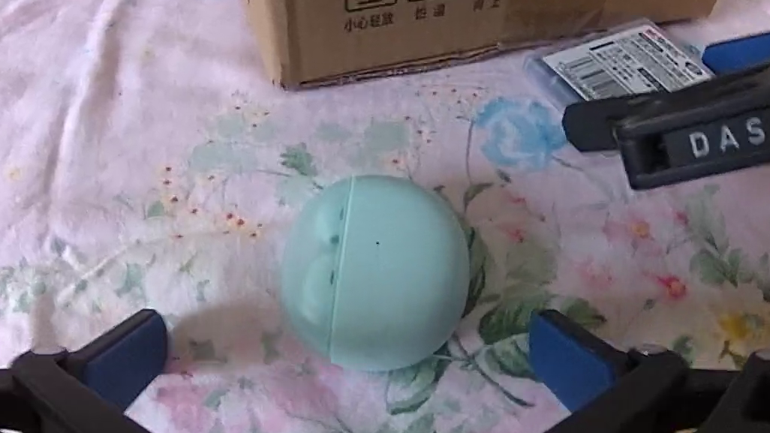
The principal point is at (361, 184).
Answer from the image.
> Assuming the axes x right, y up, z backward, what is the location of the pale green ball in cm relative to the camera?
0.6, -2.2, -14.0
